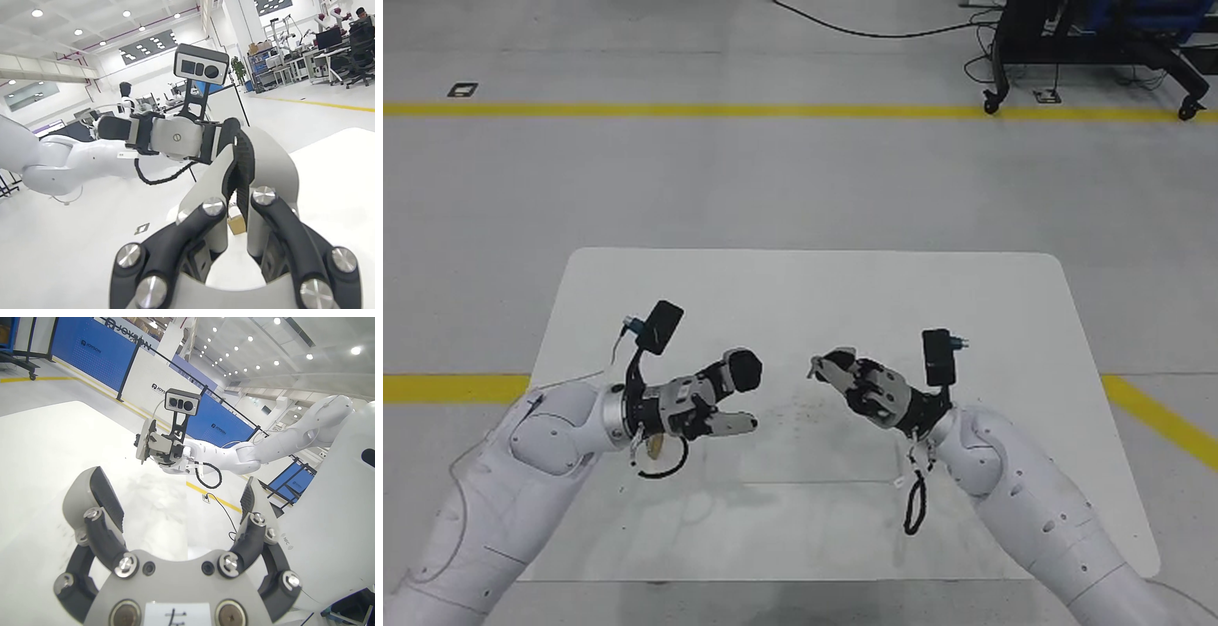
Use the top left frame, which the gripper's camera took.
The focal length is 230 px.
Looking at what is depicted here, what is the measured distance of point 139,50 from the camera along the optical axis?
646.5cm

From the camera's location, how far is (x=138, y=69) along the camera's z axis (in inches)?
250.73

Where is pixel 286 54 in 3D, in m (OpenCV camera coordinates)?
(2.455, -2.495, 5.100)

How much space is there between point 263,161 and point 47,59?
7815mm

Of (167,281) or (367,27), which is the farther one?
(367,27)

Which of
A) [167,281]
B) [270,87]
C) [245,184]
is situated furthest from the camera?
[270,87]

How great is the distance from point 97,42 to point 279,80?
5.250 m

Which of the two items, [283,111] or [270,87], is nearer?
[283,111]

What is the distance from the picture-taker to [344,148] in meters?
0.508

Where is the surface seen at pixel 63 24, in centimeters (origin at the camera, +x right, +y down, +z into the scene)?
(-289.9, -303.2, 534.5)

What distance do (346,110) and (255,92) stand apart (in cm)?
357.7

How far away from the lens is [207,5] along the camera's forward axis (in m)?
5.610

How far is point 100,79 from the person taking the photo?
21.880ft

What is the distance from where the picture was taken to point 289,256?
64 millimetres

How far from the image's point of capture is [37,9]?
4.493 metres

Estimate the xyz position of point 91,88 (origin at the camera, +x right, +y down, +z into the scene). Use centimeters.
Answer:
(-273.0, -192.4, 675.3)

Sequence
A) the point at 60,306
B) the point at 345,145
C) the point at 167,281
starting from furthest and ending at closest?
1. the point at 60,306
2. the point at 345,145
3. the point at 167,281

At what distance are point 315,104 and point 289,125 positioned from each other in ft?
2.768

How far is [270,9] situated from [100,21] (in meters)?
4.718

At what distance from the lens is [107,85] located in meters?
6.651

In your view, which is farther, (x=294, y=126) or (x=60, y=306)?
(x=294, y=126)

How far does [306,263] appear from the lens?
6.0 centimetres

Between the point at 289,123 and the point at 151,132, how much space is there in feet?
10.617
